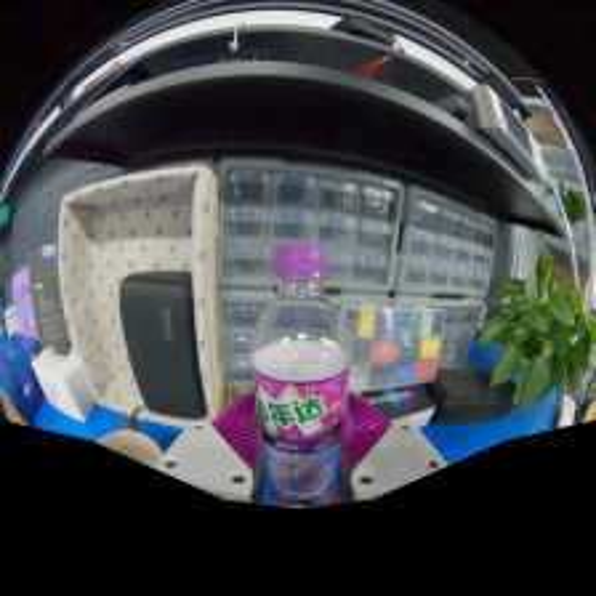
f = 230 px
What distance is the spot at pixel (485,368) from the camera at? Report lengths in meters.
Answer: Roughly 0.462 meters.
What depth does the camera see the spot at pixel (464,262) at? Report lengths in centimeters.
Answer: Roughly 37.1 centimeters.
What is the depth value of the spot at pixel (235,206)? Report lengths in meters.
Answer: Roughly 0.290 meters.
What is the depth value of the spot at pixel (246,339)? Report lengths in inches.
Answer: Roughly 13.9 inches.
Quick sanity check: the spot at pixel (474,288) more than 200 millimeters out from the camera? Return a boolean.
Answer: True
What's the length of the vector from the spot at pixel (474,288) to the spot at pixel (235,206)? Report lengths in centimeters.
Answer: Roughly 48.8 centimeters.
